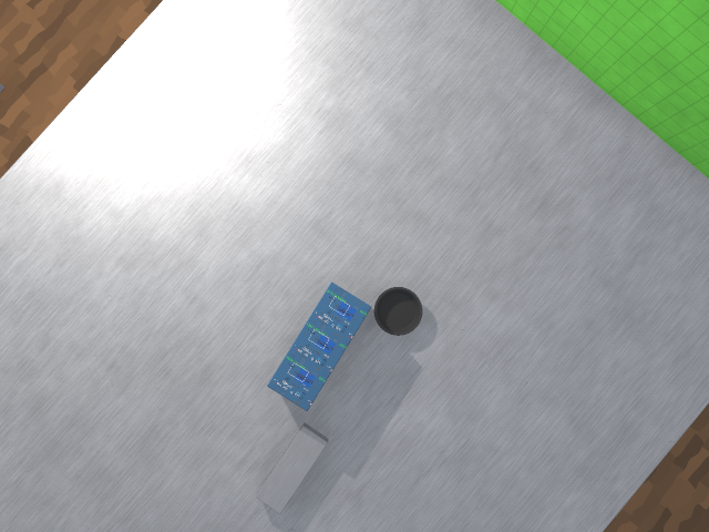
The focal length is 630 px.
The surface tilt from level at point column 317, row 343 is 0 deg.
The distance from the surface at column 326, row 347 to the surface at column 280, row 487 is 20.5 cm.
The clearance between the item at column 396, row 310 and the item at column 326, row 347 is 0.5 cm.
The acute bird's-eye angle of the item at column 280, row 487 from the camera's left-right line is 56 deg.
